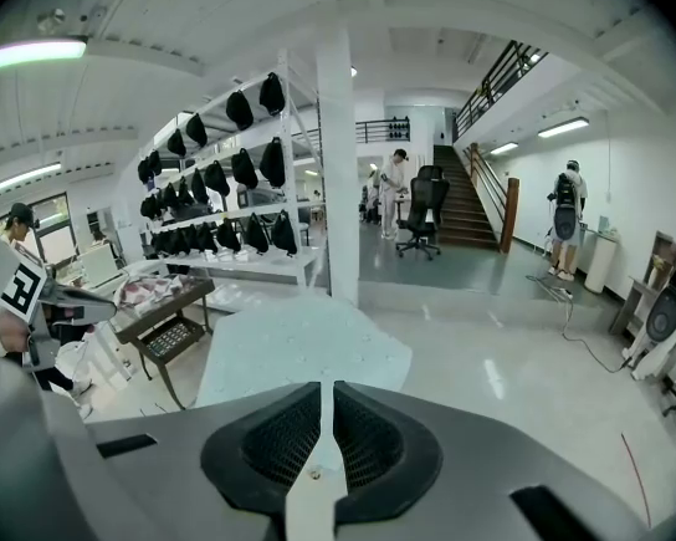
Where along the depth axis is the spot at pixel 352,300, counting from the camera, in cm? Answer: 175.9 centimetres.
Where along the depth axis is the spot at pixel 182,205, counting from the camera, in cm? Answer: 139.5 centimetres.
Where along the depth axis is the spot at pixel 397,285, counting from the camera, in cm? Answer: 169.8 centimetres.
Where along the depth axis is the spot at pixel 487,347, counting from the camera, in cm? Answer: 120.9 centimetres.
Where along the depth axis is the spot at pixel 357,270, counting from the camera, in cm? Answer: 169.5 centimetres.
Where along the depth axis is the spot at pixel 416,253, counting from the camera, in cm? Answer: 258.4 centimetres.
